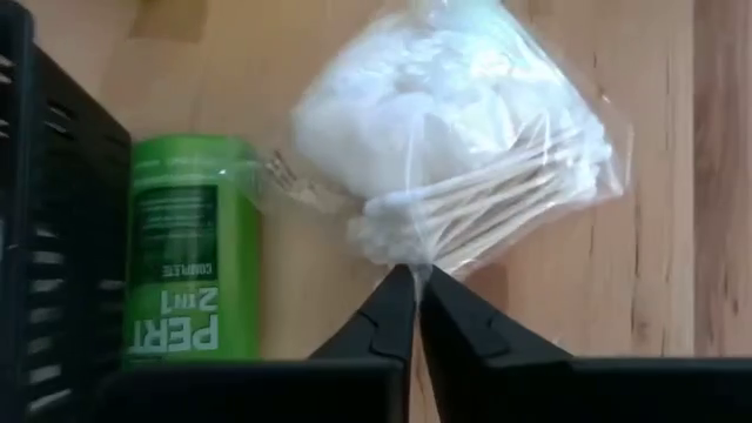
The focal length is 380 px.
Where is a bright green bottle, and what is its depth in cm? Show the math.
Position in the image: (194, 282)
Edges: (128, 250), (258, 254)
Size in pixels = sqrt((258 - 128)^2 + (254 - 250)^2) = 130 px
True size: about 3.8 cm
Depth = focal length * true size / size in pixels = 380 * 3.8 / 130 = 11.1 cm
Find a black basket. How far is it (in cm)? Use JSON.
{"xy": [47, 236], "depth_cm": 9.1}
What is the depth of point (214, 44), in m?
0.147
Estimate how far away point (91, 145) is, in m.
0.110
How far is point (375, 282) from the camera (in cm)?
12.4
